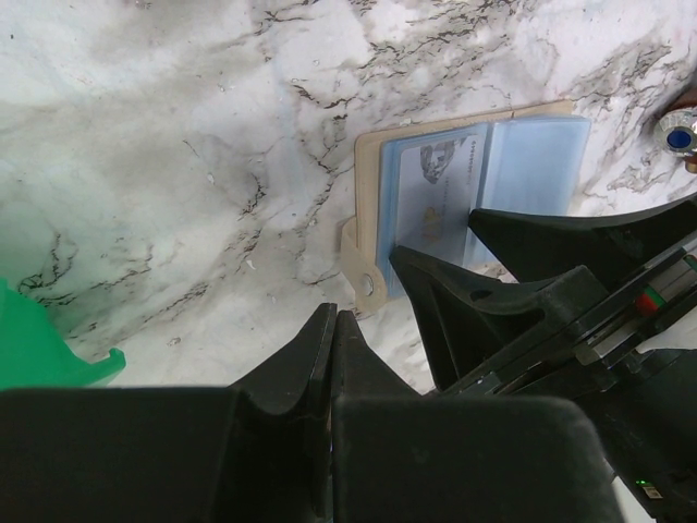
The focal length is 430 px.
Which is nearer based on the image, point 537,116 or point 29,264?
point 29,264

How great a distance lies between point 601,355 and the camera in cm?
12.3

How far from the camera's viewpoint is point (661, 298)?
0.130m

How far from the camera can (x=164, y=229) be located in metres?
0.176

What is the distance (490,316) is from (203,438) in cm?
14.1

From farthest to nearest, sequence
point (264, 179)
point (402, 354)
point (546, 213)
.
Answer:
point (402, 354) → point (546, 213) → point (264, 179)

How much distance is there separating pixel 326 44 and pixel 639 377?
0.568 ft

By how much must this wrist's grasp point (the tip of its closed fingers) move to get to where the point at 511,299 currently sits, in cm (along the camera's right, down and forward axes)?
(6.3, -0.7, 0.2)

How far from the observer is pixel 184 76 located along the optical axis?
0.154m

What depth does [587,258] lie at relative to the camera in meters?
0.200

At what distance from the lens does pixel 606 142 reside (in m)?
0.309

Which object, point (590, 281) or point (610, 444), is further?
point (610, 444)

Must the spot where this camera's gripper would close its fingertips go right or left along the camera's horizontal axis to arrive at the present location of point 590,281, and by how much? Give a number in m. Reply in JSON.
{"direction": "right", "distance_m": 0.080}

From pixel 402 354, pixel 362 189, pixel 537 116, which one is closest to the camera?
pixel 362 189

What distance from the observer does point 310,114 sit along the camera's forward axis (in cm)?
18.5

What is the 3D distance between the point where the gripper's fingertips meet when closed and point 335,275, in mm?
87

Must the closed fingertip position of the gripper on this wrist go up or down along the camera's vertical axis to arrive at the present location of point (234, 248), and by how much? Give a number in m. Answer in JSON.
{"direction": "up", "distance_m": 0.027}

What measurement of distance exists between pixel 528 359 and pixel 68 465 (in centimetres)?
13.7

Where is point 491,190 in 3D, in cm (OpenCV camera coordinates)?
(8.4, -4.6, 25.6)

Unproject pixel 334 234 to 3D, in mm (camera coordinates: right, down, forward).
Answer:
(-9, -17, 221)

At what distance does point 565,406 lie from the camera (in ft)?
0.109

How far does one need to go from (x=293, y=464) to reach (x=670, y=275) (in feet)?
0.445

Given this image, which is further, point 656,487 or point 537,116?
point 537,116

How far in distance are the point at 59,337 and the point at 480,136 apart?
219mm

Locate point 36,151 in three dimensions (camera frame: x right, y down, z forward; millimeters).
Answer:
(-106, -39, 142)

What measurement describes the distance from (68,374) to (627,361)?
0.585ft

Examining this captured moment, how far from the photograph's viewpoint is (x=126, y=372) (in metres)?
0.196
